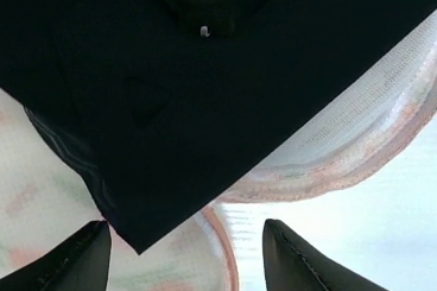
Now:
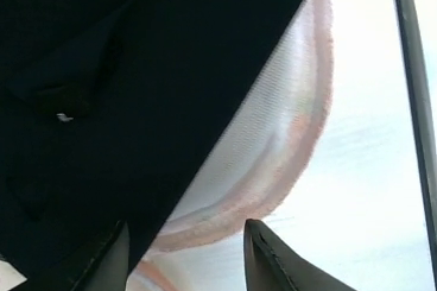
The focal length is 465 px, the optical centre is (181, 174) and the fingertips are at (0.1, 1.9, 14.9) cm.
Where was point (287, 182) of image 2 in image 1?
[380, 160]
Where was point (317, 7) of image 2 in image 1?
out of view
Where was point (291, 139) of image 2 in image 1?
[397, 122]
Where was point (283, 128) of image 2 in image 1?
[397, 108]
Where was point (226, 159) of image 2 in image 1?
[328, 124]
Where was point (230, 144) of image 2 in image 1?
[341, 110]
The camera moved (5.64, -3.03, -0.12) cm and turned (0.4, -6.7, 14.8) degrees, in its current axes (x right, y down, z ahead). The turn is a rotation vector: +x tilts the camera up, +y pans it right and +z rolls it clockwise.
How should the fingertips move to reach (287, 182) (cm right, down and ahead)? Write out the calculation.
Same point in image 1: (380, 160)
Lens distortion: small
With the camera's turn undone = (380, 160) rotated by (-0.4, 6.7, -14.8) degrees = (437, 102)
Shift in x = 437 - 287 = 150 px
Pixels from centre = 437 - 181 = 256 px
Depth = (focal length · move right - pixels from centre · move ahead) / shift = (465 · 5.64 - 256 · (-0.12)) / 150 = (2622.6 - (-30.72)) / 150 = 2653.32 / 150 = 17.7 cm
Right of the camera = (x - centre x) · depth / focal length = (287 - 181) · 17.7 / 465 = 4.0 cm
Down from the camera = (y - centre y) · depth / focal length = (182 - 174) · 17.7 / 465 = 0.3 cm
Offset = (right, down, depth) - fingertips = (4.0, 0.3, 17.7) - (0.1, 1.9, 14.9) = (3.9, -1.6, 2.8) cm
Between the fingers? no
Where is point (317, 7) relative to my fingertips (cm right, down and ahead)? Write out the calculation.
Same point in image 1: out of view, so can't triangulate
Estimated depth ≈ 15.9 cm
Right of the camera = (x - centre x) · depth / focal length = (317 - 181) · 15.9 / 465 = 4.7 cm
Down from the camera = (y - centre y) · depth / focal length = (7 - 174) · 15.9 / 465 = -5.7 cm
Offset = (right, down, depth) - fingertips = (4.7, -5.7, 15.9) - (0.1, 1.9, 14.9) = (4.6, -7.6, 1.0) cm
Between the fingers? no
